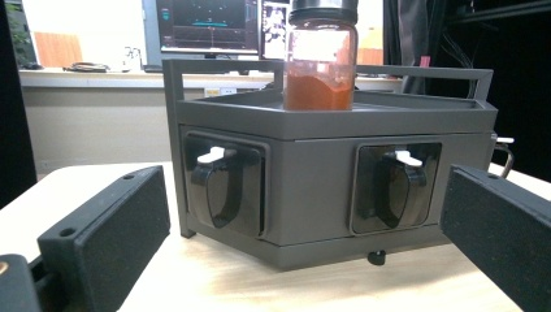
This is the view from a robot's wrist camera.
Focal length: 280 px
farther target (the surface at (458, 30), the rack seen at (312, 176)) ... the surface at (458, 30)
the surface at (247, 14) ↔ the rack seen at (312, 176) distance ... 184.1 cm
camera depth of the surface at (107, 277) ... 6.5 cm
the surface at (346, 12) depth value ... 21.8 cm
